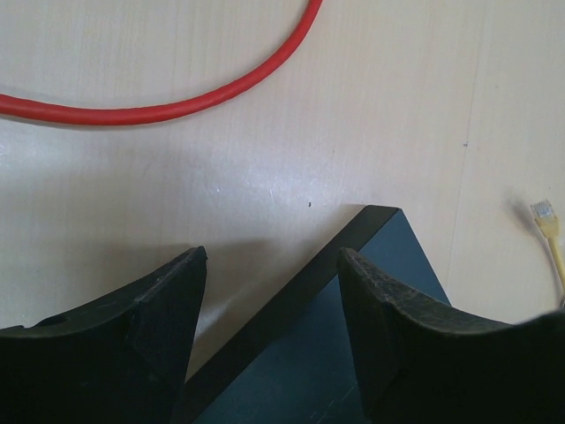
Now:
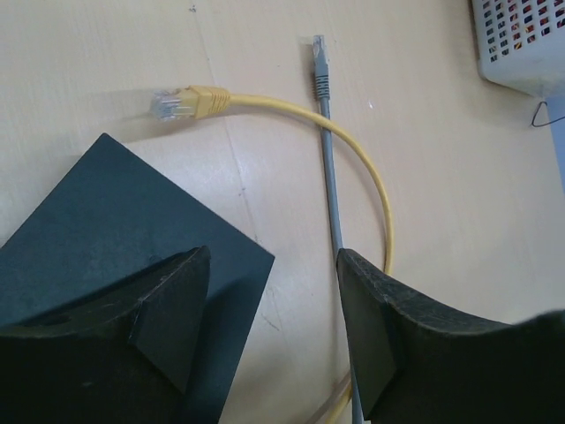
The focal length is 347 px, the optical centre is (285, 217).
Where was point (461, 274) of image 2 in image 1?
out of view
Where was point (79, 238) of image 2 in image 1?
hidden
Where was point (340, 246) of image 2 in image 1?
hidden
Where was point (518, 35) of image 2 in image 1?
out of view
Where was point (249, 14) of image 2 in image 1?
[500, 155]
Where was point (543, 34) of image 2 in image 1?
out of view
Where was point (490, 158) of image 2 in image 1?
out of view
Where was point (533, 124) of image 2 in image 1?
out of view
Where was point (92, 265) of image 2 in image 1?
hidden
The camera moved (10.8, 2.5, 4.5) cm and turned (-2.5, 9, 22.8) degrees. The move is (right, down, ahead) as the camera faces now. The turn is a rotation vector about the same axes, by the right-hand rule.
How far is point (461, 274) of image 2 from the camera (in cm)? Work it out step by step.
Same point in image 1: out of view, so can't triangulate
Estimated depth ≈ 34.5 cm
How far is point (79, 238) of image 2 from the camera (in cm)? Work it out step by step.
Same point in image 1: hidden, so can't triangulate
Estimated depth ≈ 12.6 cm
